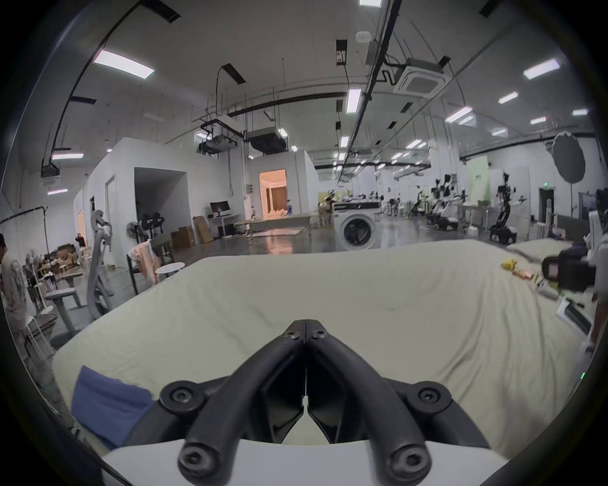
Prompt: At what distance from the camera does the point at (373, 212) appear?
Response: 2.09 metres

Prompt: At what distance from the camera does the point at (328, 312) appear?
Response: 0.47 metres

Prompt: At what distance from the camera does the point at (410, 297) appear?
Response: 0.47 metres

